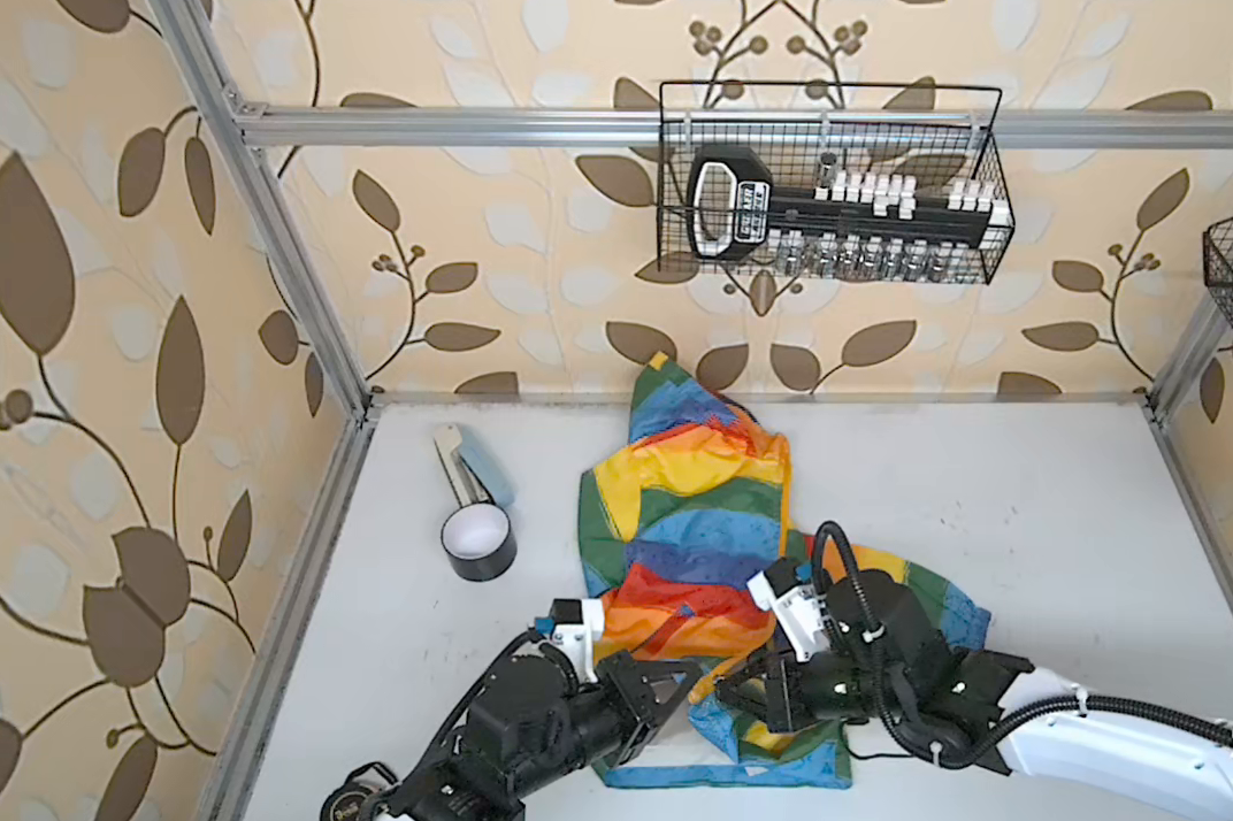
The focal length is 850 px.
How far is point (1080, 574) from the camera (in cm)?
104.2
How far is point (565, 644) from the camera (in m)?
0.755
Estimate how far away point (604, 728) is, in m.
0.696
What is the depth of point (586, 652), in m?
0.737
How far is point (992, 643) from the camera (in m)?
0.982
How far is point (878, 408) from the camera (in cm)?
122.4
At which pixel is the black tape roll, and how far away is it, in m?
(477, 539), 1.077 m
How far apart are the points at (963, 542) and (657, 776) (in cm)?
48.2
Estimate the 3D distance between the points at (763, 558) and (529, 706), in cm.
47.5
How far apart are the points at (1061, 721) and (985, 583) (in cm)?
48.5
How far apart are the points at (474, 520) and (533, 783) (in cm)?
46.8
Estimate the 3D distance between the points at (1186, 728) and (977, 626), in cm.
48.1
